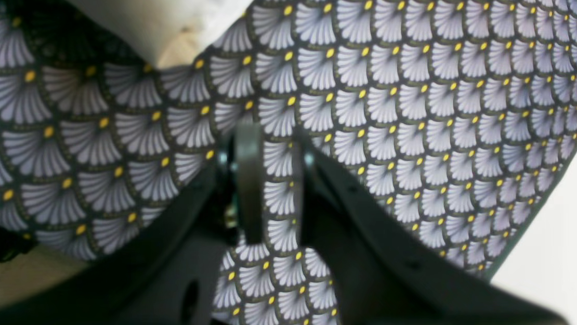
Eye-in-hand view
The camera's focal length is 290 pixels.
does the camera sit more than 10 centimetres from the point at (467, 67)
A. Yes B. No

A. Yes

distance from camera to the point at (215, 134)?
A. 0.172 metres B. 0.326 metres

A. 0.172 metres

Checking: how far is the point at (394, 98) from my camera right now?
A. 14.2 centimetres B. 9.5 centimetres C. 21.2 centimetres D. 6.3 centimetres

C. 21.2 centimetres

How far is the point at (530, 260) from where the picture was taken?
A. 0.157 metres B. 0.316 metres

B. 0.316 metres

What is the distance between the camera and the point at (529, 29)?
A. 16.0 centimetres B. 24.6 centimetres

B. 24.6 centimetres

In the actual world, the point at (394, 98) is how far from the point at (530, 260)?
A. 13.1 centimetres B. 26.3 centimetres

B. 26.3 centimetres

